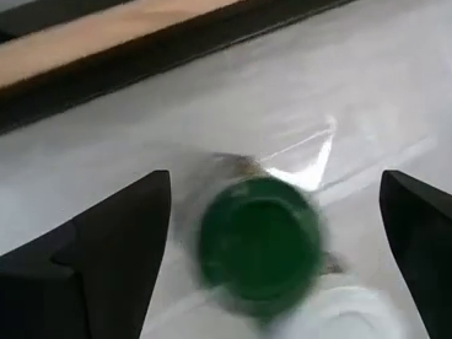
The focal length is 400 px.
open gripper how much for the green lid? 42 millimetres.
